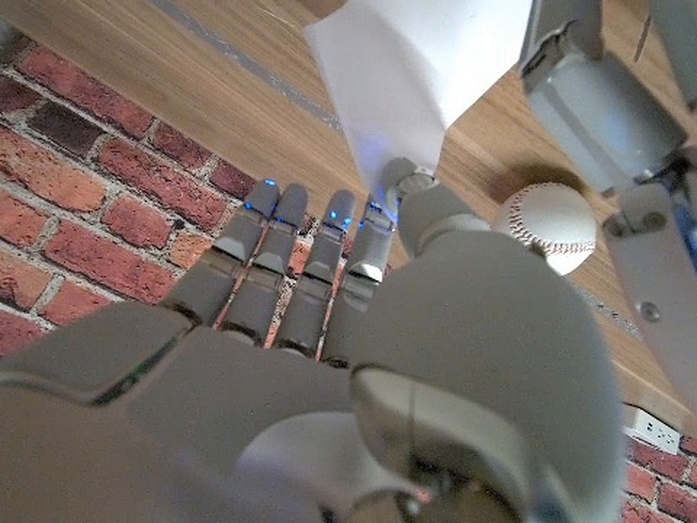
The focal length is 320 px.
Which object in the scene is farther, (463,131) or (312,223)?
(312,223)

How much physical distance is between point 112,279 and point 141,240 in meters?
0.067

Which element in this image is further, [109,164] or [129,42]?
[109,164]

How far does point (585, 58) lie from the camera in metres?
0.095

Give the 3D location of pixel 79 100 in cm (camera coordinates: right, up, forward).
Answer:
(-40.2, 22.1, 46.4)

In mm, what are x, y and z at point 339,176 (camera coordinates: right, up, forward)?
(-13, 99, 413)

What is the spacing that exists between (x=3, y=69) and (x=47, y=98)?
6.7 centimetres

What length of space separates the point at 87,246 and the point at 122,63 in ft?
0.775

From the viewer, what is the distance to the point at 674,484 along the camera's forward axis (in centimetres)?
80.3

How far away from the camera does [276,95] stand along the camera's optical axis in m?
0.325

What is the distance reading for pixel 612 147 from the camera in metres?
0.097

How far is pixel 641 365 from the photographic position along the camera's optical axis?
0.520 meters

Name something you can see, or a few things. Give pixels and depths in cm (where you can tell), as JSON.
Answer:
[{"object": "white ball", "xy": [551, 225], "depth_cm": 24.6}, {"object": "paper", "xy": [418, 73]}]

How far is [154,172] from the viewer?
48.7 cm

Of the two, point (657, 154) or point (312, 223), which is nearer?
point (657, 154)

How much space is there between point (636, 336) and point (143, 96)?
738 mm

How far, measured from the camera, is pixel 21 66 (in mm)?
445

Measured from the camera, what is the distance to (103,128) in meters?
0.473
